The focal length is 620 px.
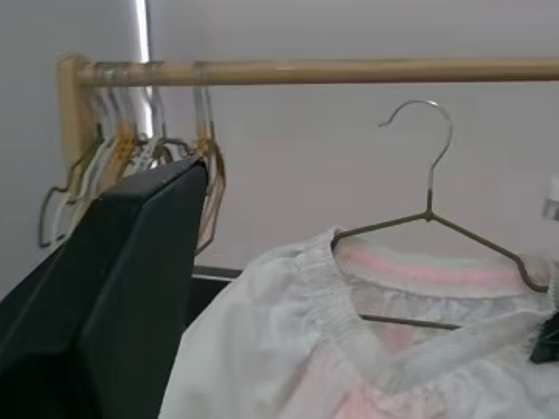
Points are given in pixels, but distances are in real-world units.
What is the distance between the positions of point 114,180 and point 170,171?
68.8 cm

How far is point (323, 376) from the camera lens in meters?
0.46

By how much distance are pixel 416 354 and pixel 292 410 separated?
3.85 inches

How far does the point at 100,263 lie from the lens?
71 mm

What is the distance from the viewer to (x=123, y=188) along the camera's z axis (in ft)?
0.28

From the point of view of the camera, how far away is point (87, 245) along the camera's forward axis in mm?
74

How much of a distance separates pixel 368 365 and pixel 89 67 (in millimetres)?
517

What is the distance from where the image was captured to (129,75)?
75.2 centimetres

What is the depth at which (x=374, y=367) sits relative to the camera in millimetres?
456

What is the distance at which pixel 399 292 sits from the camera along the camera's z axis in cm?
49.2

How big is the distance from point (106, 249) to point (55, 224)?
0.68 metres

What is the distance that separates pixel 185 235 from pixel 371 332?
1.276 feet

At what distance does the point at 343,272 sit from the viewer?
50.2 cm

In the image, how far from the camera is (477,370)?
0.44m

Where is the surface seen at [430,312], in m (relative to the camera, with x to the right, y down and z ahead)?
(0.119, 0.081, 0.481)

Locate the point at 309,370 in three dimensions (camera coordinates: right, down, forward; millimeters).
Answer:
(23, 118, 466)

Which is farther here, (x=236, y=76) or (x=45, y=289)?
(x=236, y=76)

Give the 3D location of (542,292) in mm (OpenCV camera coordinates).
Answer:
(200, 64, 457)

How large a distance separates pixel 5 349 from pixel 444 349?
420 mm
